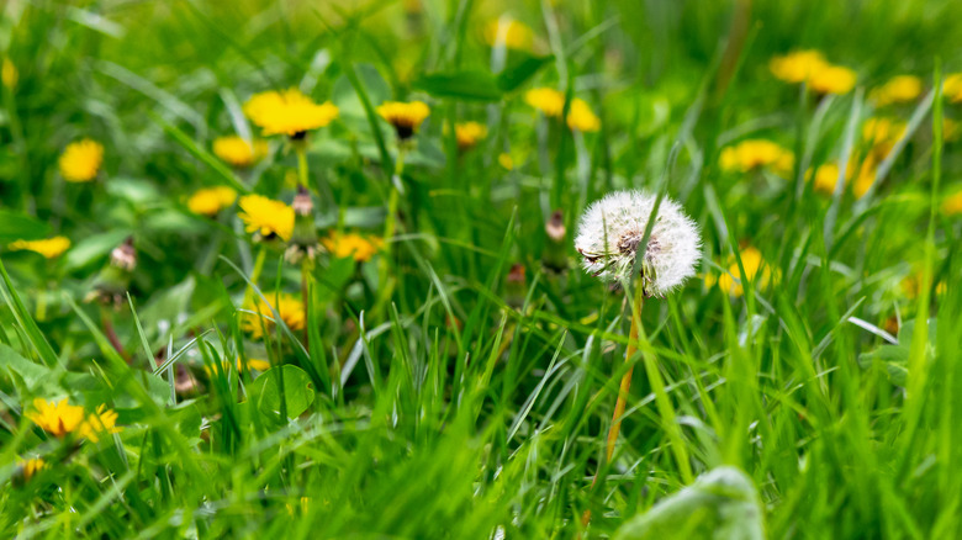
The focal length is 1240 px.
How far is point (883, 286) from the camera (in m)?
0.558
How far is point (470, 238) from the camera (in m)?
0.565
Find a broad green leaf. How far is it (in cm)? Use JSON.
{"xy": [291, 391], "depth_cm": 44.7}
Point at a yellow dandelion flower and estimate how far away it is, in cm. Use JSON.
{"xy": [289, 112], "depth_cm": 53.0}
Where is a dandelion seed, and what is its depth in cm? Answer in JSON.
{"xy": [625, 237], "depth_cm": 42.9}
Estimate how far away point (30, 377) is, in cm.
45.1
